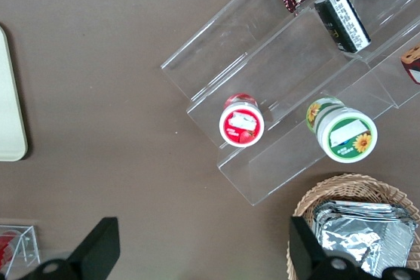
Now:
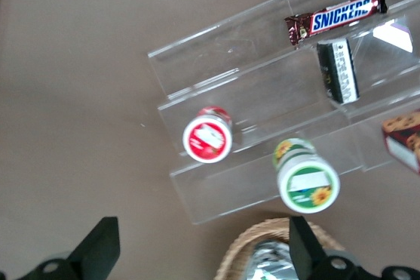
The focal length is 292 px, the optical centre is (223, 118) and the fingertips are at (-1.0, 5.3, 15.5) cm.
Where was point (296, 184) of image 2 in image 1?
[337, 138]
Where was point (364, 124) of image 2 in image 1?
[384, 64]
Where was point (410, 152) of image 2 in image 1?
out of view
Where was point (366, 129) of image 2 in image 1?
[386, 68]
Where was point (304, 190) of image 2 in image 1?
[345, 142]
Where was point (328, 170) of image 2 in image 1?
[362, 117]
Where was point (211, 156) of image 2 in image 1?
[250, 139]
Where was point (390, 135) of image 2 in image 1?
[412, 66]
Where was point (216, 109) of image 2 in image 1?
[240, 96]
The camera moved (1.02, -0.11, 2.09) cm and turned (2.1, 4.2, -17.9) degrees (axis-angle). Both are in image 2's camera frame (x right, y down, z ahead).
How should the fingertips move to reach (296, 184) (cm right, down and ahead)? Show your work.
Same point in image 1: (337, 138)
Lens distortion: small
With the camera's turn undone = (337, 138) rotated by (-2.1, -4.2, 17.9) degrees = (301, 178)
Disparity in y = 178 − 184 = -6 px, too small to triangulate
Depth ≈ 27.4 cm
Right of the camera = (x − centre x) × depth / focal length = (296 − 223) × 27.4 / 292 = 6.8 cm
Down from the camera = (y − centre y) × depth / focal length = (184 − 118) × 27.4 / 292 = 6.2 cm
Offset = (right, down, depth) − fingertips = (6.8, 6.2, 27.4) − (-1.0, 5.3, 15.5) = (7.8, 0.9, 11.9) cm
Would closing now pinch that exact spot? no
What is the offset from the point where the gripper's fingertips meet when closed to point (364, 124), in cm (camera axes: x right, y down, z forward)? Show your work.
Same point in image 1: (384, 64)
Lens distortion: small
With the camera's turn undone = (384, 64) rotated by (-2.1, -4.2, 17.9) degrees = (364, 123)
Disparity in y = 123 − 124 = -1 px, too small to triangulate
Depth ≈ 34.3 cm
Right of the camera = (x − centre x) × depth / focal length = (364 − 223) × 34.3 / 292 = 16.6 cm
Down from the camera = (y − centre y) × depth / focal length = (124 − 118) × 34.3 / 292 = 0.7 cm
Offset = (right, down, depth) − fingertips = (16.6, 0.7, 34.3) − (-1.0, 5.3, 15.5) = (17.6, -4.6, 18.8) cm
Would closing now pinch that exact spot? no
